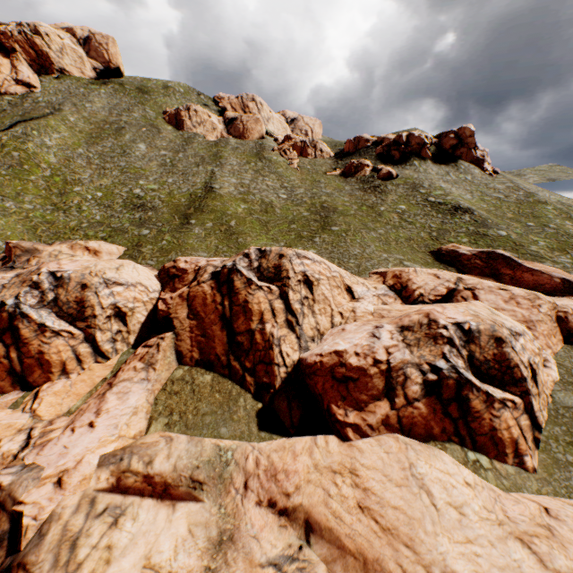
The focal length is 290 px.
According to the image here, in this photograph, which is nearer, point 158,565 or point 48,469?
point 158,565

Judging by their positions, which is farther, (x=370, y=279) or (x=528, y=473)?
(x=370, y=279)

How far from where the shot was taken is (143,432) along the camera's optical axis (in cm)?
1827

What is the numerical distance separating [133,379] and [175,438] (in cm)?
649

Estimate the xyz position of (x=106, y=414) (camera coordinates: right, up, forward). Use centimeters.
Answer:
(-1132, -806, 1798)

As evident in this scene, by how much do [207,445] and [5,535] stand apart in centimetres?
895

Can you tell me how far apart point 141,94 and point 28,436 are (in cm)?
8853

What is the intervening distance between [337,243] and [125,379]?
1116 inches

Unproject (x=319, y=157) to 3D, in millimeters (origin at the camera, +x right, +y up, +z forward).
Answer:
(8041, 31835, 70500)

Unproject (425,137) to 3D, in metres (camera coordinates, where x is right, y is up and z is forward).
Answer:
(29.78, 31.89, 61.28)

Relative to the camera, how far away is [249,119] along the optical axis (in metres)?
70.4

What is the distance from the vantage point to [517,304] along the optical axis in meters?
26.1

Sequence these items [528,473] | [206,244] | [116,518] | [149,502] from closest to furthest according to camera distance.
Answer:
[116,518]
[149,502]
[528,473]
[206,244]

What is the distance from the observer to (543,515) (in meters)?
13.2

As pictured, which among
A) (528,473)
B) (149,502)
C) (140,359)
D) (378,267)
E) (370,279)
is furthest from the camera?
(378,267)

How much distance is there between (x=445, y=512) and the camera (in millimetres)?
13234

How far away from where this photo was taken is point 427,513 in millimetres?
13141

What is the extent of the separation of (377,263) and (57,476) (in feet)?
108

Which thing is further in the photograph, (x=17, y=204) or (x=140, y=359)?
(x=17, y=204)

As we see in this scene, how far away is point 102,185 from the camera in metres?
48.7

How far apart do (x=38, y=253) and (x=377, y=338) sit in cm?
3498

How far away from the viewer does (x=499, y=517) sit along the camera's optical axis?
43.7 ft

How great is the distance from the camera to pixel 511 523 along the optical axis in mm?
12977
